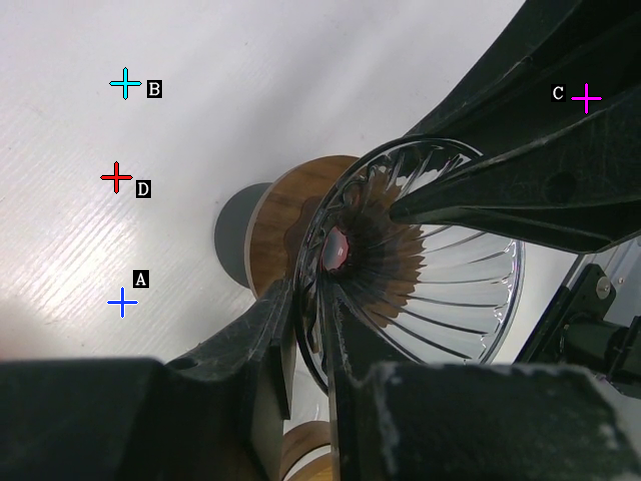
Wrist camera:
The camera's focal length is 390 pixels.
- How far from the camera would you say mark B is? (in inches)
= 11.1
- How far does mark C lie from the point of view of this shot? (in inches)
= 4.7
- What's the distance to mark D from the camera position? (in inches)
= 11.2
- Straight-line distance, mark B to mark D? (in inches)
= 2.7
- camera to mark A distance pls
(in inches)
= 11.5
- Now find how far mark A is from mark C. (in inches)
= 11.9
